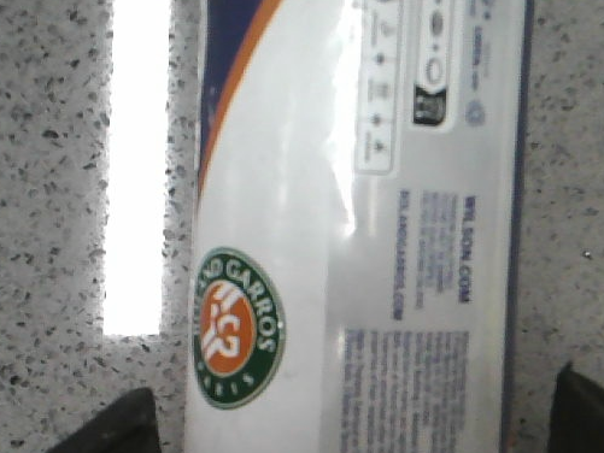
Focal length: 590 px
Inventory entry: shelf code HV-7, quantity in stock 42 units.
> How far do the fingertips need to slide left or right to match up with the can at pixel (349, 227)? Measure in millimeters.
My estimate is 2 mm to the left.
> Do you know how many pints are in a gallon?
Eight pints
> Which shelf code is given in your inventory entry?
The shelf code is HV-7.
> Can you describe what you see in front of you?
A mostly white Wilson package with a round green and orange Roland Garros logo lies on a speckled grey surface, with a bright strip of reflected light beside it.
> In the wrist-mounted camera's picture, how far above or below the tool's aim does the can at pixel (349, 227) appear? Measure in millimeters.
Go 41 mm up.
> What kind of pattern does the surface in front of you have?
Grey with dark speckles
